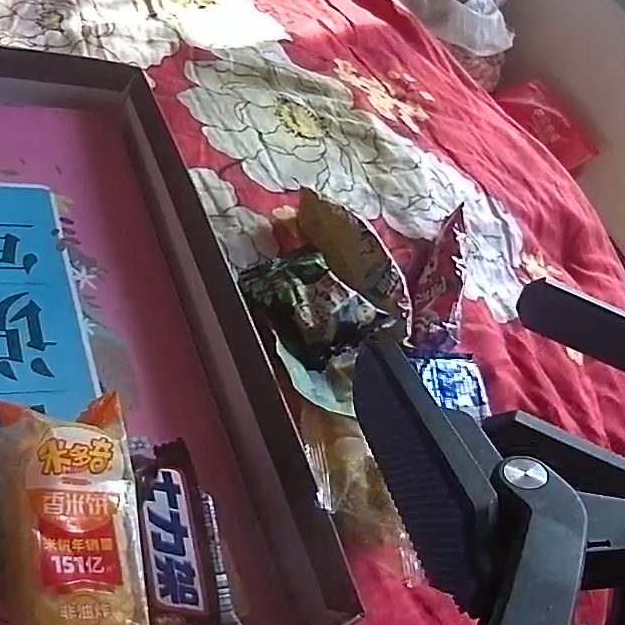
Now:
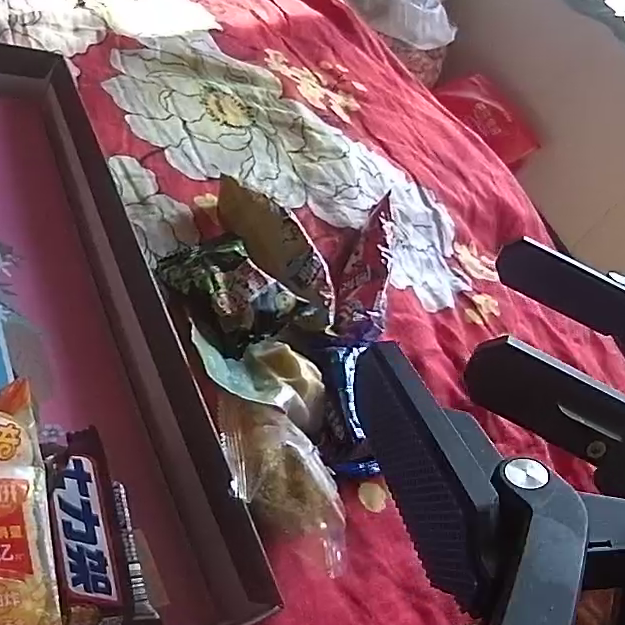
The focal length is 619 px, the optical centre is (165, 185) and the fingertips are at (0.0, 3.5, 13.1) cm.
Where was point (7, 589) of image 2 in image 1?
[97, 601]
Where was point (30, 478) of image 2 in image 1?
[121, 491]
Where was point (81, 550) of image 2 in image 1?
[170, 561]
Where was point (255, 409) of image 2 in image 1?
[337, 420]
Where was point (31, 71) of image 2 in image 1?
[108, 83]
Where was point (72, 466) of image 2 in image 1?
[161, 478]
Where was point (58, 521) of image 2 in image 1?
[147, 533]
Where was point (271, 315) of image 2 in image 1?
[352, 327]
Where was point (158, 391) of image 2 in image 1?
[243, 404]
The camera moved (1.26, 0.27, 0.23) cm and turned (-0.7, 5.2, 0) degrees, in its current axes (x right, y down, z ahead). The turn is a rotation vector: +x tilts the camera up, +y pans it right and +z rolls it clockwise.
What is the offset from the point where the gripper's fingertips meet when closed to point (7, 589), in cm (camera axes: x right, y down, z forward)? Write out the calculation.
Match in image 1: (97, 601)
Lens distortion: too large to triangulate
Depth ≈ 15.1 cm
Right of the camera ≈ -4.7 cm
Down from the camera ≈ 12.0 cm
Offset = (right, down, depth) − fingertips = (-4.7, 12.0, 15.1) − (0.0, 3.5, 13.1) = (-4.7, 8.5, 2.0) cm
Between the fingers? no
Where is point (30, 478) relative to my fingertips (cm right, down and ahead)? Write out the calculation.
Match in image 1: (121, 491)
Lens distortion: too large to triangulate
Depth ≈ 18.3 cm
Right of the camera ≈ -4.4 cm
Down from the camera ≈ 9.6 cm
Offset = (right, down, depth) − fingertips = (-4.4, 9.6, 18.3) − (0.0, 3.5, 13.1) = (-4.4, 6.1, 5.2) cm
Between the fingers? no
